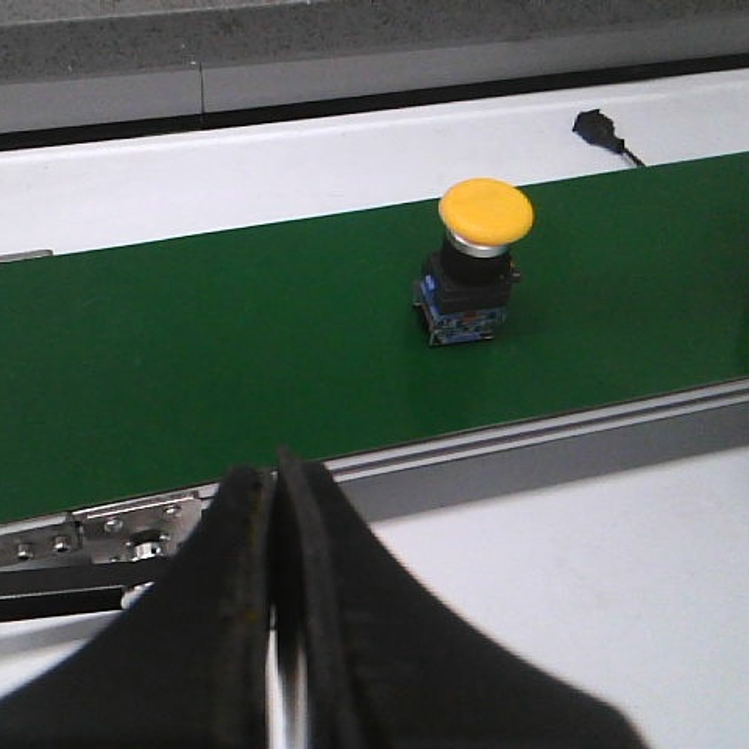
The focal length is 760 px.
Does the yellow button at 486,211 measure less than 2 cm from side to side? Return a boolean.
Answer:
False
